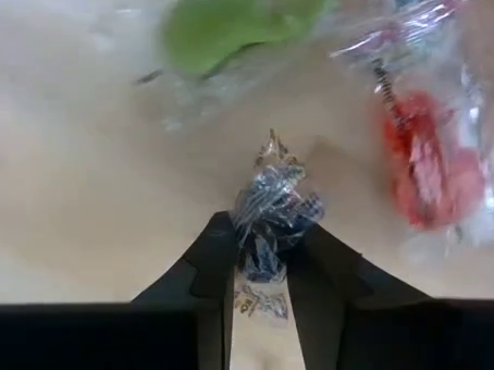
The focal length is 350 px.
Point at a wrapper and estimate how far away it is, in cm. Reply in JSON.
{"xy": [454, 195], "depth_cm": 11.8}
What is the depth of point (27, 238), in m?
0.15
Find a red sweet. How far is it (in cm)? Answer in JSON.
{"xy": [436, 173], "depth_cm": 11.5}
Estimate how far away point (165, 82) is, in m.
0.11
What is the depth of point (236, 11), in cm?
10.3
